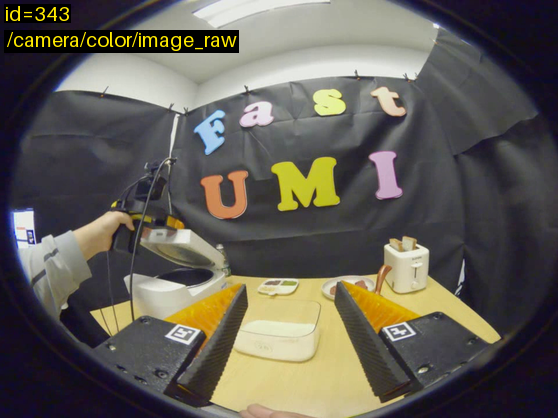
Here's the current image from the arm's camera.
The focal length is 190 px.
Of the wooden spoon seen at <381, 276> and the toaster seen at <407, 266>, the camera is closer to the wooden spoon.
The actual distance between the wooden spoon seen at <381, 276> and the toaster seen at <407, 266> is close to 16.1cm.
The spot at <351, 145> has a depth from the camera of 94.5cm.
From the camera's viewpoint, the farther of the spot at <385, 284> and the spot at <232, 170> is the spot at <232, 170>.
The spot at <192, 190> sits 117.3cm from the camera.
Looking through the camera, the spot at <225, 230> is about 112.2cm away.
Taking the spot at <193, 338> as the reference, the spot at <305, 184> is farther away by 96.6cm.
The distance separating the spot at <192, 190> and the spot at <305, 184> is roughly 75.0cm.
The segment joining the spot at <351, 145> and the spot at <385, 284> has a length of 82.7cm.
